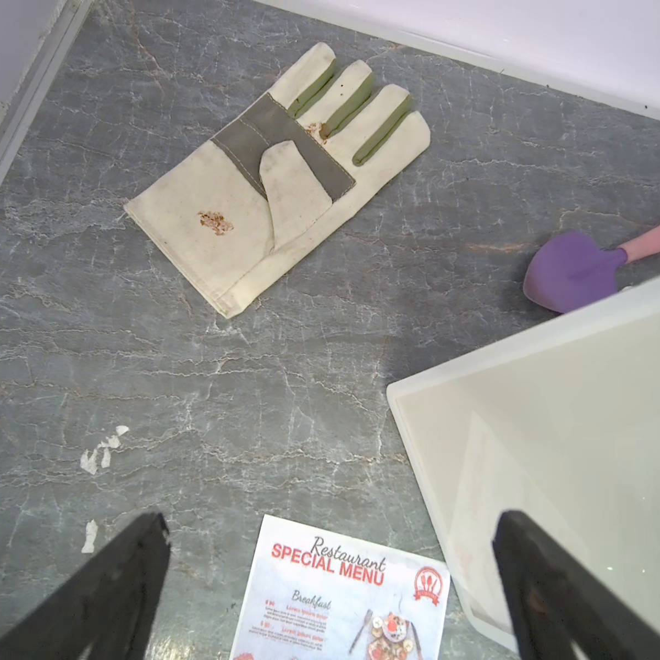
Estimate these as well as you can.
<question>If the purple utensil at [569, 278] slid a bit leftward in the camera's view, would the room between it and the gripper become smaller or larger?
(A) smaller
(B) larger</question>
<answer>A</answer>
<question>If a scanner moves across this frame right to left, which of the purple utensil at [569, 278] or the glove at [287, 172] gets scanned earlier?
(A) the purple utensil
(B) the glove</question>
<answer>A</answer>
